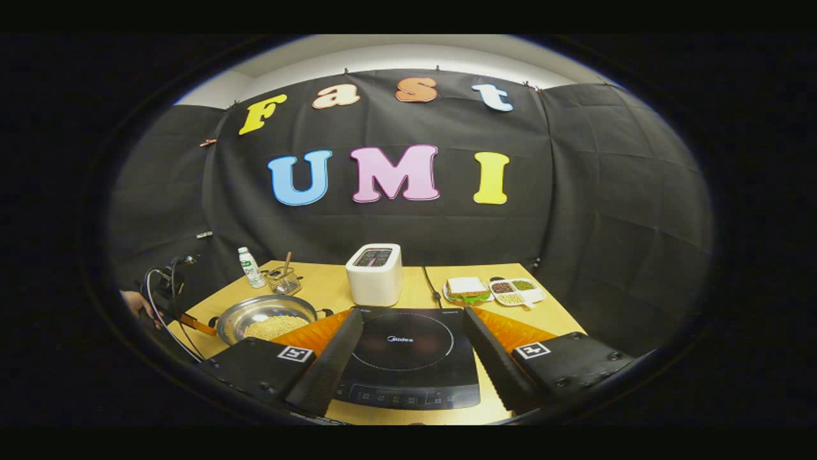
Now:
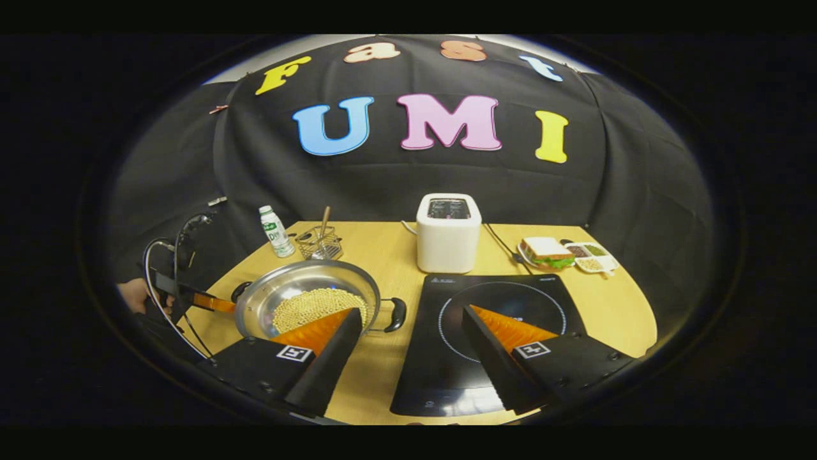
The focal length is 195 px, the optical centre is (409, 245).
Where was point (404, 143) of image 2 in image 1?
[355, 196]
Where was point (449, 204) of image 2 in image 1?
[379, 253]
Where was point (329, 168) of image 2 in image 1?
[296, 216]
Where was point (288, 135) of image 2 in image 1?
[264, 181]
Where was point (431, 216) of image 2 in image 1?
[357, 264]
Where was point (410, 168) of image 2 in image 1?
[360, 218]
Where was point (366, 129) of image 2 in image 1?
[325, 182]
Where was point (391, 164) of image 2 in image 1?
[345, 215]
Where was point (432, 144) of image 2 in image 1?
[378, 197]
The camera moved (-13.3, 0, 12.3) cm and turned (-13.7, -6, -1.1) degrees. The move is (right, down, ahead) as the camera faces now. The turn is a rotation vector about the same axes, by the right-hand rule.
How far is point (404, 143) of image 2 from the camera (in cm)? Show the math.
Same point in image 1: (355, 196)
Lens distortion: too large to triangulate
Depth ~ 63.1 cm
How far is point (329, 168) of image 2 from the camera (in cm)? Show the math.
Same point in image 1: (296, 216)
Lens distortion: too large to triangulate
Depth ~ 73.2 cm
